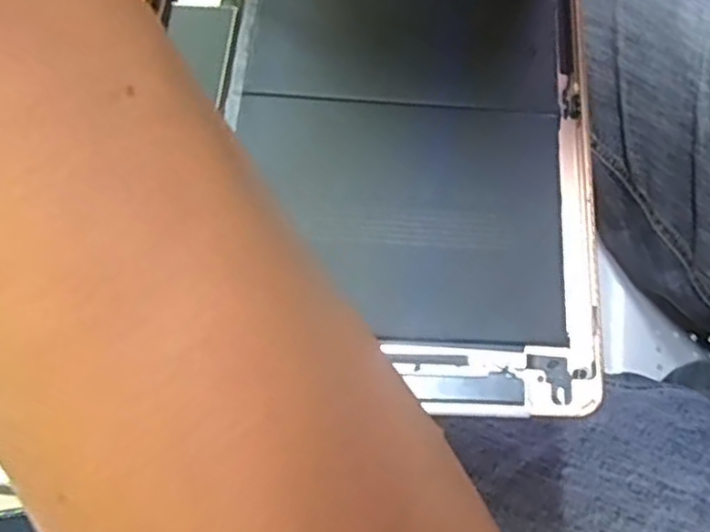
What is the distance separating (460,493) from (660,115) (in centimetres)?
39.6

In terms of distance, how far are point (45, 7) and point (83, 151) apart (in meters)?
0.021

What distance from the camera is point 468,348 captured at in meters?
0.245

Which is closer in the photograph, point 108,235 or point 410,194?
point 108,235

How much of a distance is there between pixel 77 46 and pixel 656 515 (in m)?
0.344

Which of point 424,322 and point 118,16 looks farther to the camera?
point 424,322

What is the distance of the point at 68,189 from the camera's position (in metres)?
0.112

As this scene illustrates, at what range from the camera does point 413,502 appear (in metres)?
0.150

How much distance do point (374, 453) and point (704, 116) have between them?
423 millimetres

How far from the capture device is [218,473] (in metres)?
0.122

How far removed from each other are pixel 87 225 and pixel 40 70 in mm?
23

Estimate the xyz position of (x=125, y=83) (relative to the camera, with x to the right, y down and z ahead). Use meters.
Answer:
(-0.035, -0.028, 0.118)

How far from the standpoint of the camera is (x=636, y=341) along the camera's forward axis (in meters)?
0.557

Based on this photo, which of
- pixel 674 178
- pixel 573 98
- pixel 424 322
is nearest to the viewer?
pixel 424 322

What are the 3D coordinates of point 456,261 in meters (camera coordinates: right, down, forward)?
(0.037, -0.001, 0.260)

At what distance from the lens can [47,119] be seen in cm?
11.1

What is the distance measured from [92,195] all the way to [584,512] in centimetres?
30.9

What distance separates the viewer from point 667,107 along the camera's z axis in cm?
48.4

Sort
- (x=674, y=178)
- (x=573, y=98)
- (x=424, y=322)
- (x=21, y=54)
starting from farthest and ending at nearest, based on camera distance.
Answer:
1. (x=674, y=178)
2. (x=573, y=98)
3. (x=424, y=322)
4. (x=21, y=54)

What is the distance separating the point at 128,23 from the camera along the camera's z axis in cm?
12.0

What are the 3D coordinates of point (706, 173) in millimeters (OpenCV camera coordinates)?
(240, -63, 468)

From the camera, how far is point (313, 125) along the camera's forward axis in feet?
0.929

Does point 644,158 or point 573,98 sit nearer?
point 573,98
